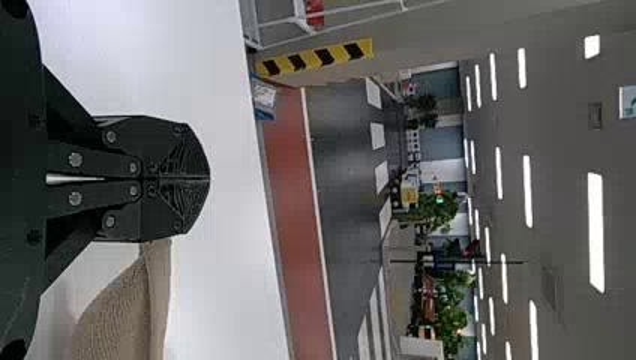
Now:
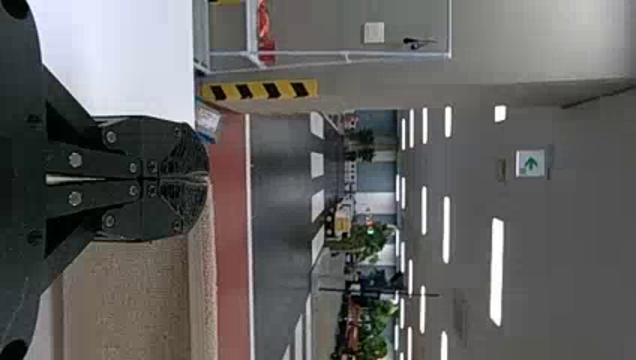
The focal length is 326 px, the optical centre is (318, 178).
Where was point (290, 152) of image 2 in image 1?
[348, 124]
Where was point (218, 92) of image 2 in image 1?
[271, 66]
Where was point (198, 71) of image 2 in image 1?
[250, 48]
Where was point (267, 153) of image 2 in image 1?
[325, 126]
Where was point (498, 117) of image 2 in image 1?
[590, 52]
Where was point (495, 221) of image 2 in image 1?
[591, 175]
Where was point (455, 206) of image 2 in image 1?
[537, 164]
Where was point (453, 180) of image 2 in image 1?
[533, 136]
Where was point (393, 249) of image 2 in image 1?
[466, 218]
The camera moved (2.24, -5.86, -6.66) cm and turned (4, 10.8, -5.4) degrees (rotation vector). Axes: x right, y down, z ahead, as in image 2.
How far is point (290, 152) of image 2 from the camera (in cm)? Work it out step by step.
Match in image 1: (348, 124)
Lens distortion: small
Without the rotation = (348, 124) rotated by (-4, -10.8, 5.4) degrees = (290, 147)
Parallax in y = 147 − 152 = -5 px, too small to triangulate
Depth by eye ≈ 494.8 cm
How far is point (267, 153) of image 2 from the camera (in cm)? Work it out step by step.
Match in image 1: (325, 126)
Lens distortion: small
Without the rotation = (325, 126) rotated by (-4, -10.8, 5.4) degrees = (267, 147)
Parallax in y = 147 − 153 = -6 px, too small to triangulate
Depth by eye ≈ 385.9 cm
